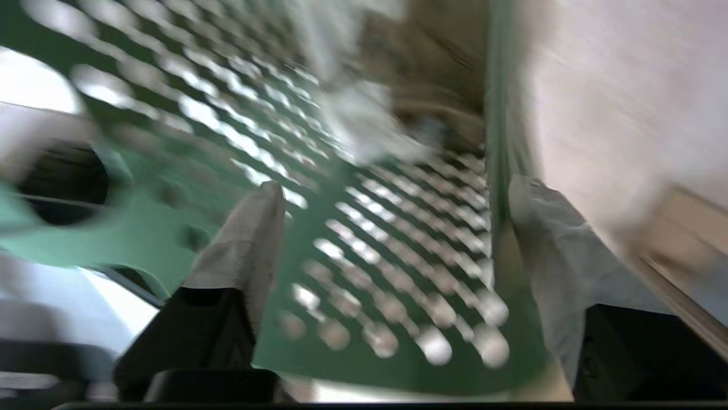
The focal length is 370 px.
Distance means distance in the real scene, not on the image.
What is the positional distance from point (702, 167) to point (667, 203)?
0.088 m

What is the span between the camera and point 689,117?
0.506m

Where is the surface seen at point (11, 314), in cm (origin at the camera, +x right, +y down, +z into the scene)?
(-27.0, 8.4, 27.6)

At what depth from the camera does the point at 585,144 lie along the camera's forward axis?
1.699 ft

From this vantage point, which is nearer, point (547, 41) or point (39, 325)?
point (39, 325)

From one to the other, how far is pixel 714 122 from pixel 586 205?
0.658 feet

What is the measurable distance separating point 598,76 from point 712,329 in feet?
1.061

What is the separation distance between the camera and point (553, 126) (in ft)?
1.651

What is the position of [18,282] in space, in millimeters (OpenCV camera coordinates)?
(-257, 58, 268)

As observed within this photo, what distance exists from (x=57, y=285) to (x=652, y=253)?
715 mm

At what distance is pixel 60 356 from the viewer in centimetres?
29.5

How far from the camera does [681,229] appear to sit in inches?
19.67

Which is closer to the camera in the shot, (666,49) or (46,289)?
(46,289)

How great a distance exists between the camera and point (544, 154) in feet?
1.711

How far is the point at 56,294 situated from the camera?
10.76 inches

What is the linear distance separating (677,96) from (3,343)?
788 mm

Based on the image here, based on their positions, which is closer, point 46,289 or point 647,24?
point 46,289

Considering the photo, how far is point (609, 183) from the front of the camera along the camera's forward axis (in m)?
0.548

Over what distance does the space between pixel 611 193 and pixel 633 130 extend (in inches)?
3.93

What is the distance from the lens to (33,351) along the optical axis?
0.953 feet

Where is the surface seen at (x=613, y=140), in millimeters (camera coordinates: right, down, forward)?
(360, -92, 517)
